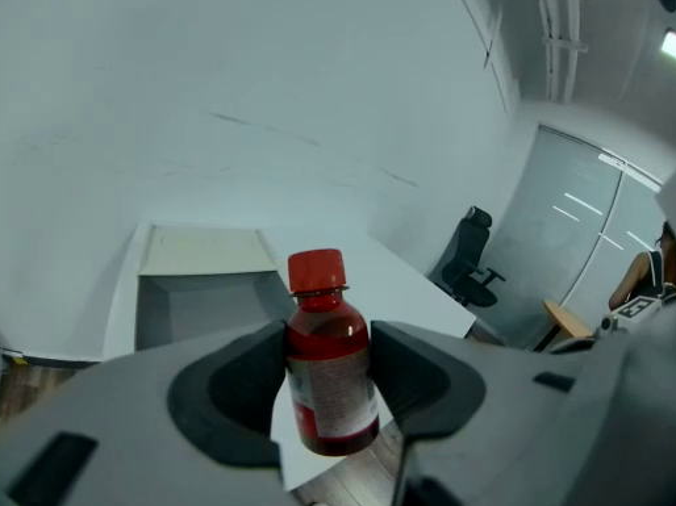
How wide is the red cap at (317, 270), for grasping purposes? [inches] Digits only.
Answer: 0.7
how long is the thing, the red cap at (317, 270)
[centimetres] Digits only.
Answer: 2.6
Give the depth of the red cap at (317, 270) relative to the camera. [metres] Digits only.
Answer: 0.088
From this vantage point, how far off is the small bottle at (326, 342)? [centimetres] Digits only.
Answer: 7.7
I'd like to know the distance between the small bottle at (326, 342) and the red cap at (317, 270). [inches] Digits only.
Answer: 1.3
